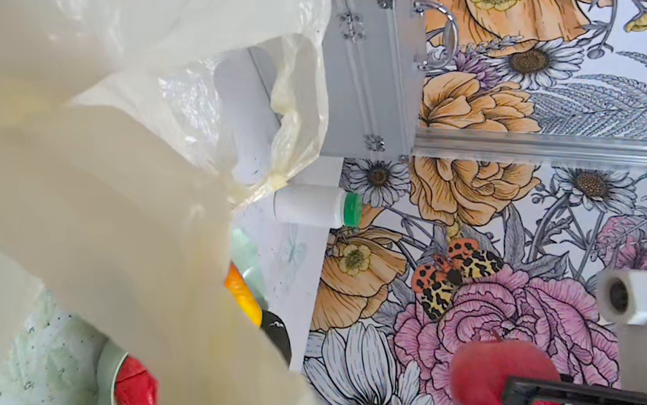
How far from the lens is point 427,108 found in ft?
3.085

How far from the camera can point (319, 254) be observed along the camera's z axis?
859mm

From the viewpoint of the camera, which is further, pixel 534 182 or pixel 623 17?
pixel 534 182

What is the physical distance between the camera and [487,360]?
30.9 cm

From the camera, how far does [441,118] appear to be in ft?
3.142

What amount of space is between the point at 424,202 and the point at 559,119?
261 millimetres

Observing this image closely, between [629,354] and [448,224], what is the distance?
616 millimetres

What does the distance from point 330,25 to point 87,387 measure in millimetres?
355

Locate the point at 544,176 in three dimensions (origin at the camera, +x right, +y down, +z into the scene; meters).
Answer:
(0.390, -0.047, 0.950)

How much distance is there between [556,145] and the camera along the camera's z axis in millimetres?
940

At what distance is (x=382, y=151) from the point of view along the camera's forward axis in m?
0.632

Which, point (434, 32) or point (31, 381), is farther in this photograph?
point (434, 32)

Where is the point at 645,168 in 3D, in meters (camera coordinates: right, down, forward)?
(0.540, -0.058, 0.918)

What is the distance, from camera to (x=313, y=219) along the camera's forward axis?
0.634m

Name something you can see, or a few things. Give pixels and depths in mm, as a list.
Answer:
- silver metal case (380,31): 464 mm
- pink-red apple (494,396): 301 mm
- green cap (353,210): 631 mm

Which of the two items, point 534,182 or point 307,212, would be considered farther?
point 534,182

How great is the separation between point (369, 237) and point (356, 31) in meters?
0.552

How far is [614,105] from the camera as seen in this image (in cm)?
83.7
